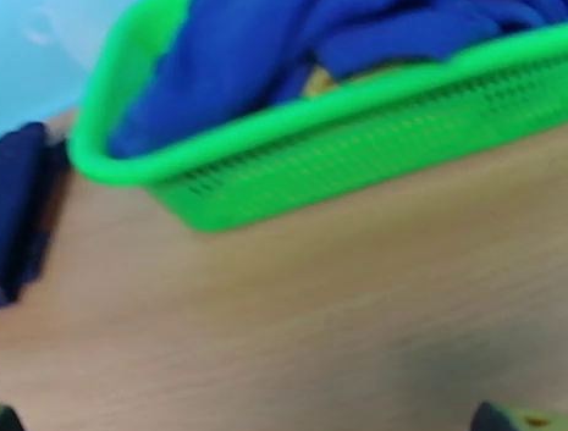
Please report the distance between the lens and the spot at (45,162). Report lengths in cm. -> Approximately 44cm.
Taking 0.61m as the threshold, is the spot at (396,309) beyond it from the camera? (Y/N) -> N.
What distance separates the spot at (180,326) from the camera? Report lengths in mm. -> 302mm from the camera.
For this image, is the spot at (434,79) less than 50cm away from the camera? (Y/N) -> Y.
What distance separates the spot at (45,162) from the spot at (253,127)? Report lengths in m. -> approx 0.29m
